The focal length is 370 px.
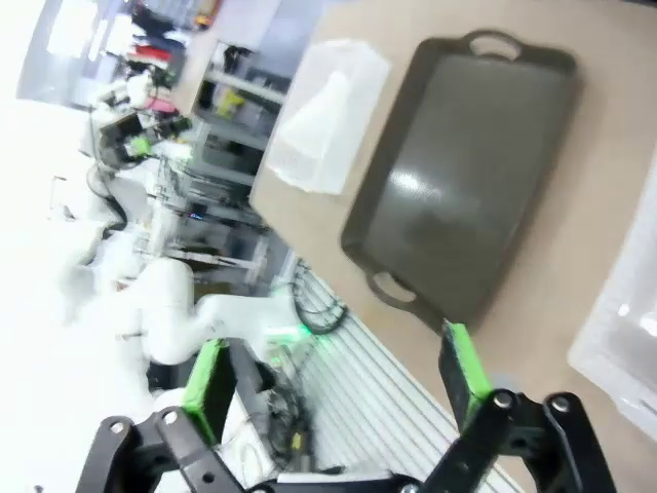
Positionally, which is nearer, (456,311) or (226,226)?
(456,311)

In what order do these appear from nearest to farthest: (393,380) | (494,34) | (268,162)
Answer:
(494,34) < (393,380) < (268,162)

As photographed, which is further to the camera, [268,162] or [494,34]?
[268,162]

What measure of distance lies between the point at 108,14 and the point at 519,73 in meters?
6.618

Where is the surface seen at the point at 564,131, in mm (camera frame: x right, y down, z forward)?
(275, -146, 360)

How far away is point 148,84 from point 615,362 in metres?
2.550

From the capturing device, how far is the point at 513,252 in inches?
15.90

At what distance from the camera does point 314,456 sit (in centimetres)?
86.9

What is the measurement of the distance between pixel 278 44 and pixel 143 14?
169.5cm

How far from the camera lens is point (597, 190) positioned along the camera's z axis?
0.324 meters

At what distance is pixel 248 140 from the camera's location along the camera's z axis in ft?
7.999

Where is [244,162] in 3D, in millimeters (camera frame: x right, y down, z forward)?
(-666, -740, 2818)

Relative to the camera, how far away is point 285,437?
0.920 metres

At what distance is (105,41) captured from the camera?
459.2 centimetres

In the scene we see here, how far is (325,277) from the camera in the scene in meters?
0.693

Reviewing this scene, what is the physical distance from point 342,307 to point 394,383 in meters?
0.219

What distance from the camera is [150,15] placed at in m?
3.234

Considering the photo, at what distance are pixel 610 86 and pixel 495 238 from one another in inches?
9.48

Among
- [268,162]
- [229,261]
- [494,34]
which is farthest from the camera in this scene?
[229,261]

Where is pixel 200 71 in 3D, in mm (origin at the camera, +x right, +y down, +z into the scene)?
(-764, -1100, 1934)

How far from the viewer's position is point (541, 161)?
380 millimetres

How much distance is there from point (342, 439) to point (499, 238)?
0.612 m

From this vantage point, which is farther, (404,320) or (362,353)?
(362,353)
